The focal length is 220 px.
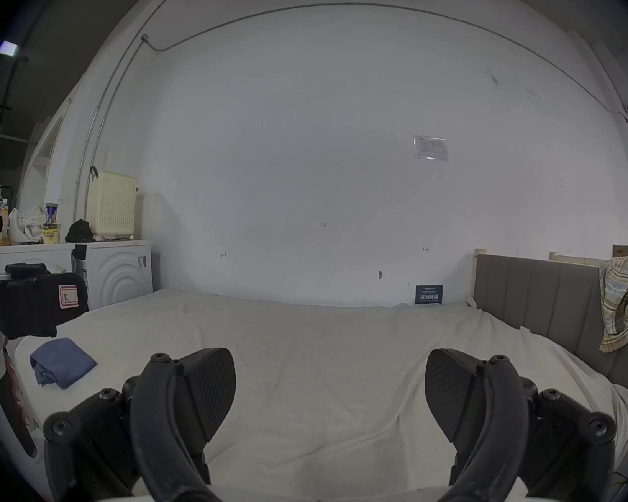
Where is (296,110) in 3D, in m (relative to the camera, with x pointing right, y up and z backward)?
(-0.130, 0.923, -1.246)

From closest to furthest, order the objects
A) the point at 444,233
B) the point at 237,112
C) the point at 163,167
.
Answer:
the point at 444,233
the point at 237,112
the point at 163,167

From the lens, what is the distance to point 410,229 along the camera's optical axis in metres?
1.176

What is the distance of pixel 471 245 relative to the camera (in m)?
1.117

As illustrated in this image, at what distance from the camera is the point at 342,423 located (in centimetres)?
34.4

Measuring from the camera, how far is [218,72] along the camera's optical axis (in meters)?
1.328

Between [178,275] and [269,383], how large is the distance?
1306 mm

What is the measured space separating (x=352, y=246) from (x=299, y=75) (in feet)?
4.181

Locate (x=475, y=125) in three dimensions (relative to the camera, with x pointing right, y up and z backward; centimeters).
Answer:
(111.0, 88.6, -107.1)

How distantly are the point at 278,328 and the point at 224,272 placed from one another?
0.710 meters

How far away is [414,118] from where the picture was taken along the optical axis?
3.742ft

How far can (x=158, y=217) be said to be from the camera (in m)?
1.439

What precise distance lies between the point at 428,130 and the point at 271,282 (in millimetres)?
1395

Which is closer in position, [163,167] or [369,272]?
[369,272]

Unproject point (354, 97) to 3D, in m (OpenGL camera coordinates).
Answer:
(0.251, 1.015, -1.188)

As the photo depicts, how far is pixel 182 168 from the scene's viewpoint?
54.70 inches

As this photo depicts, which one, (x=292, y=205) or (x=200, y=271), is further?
(x=200, y=271)

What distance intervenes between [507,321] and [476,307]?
305 millimetres

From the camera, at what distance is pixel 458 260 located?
3.719 feet

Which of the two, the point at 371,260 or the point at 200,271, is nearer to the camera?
the point at 371,260

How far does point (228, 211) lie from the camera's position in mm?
1334

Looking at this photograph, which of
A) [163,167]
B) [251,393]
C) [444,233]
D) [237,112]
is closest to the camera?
[251,393]

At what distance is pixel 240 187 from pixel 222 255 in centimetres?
45.8
